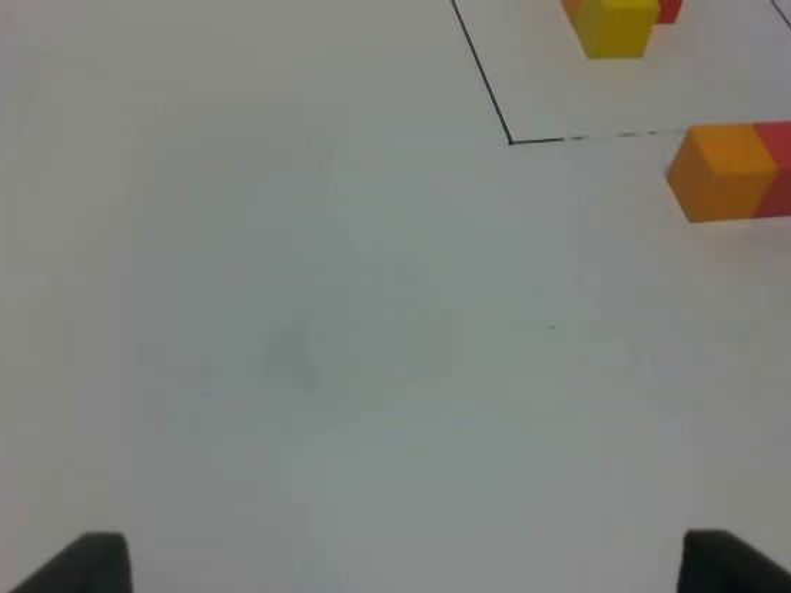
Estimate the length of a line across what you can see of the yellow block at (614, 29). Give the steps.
Actual size ≈ 5.1 cm
Opposite edges: (577, 29), (651, 29)
Apparent size = 651 − 577 = 74 px
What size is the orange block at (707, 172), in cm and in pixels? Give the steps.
Actual size ≈ 6.2 cm
Opposite edges: (668, 172), (777, 172)
Apparent size = 777 − 668 = 109 px
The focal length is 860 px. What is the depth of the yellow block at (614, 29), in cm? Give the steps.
Distance from the camera = focal length × actual size ÷ apparent size = 860 × 5.1 ÷ 74 = 59.3 cm
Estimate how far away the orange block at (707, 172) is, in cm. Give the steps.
Distance from the camera = focal length × actual size ÷ apparent size = 860 × 6.2 ÷ 109 = 48.9 cm
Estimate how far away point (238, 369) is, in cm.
41.9
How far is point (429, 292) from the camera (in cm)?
46.0
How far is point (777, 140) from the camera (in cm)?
49.9
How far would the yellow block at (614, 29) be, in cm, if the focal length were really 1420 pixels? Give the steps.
Distance from the camera = focal length × actual size ÷ apparent size = 1420 × 5.1 ÷ 74 = 97.9 cm
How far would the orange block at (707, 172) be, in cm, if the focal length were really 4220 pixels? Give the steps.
Distance from the camera = focal length × actual size ÷ apparent size = 4220 × 6.2 ÷ 109 = 240.0 cm
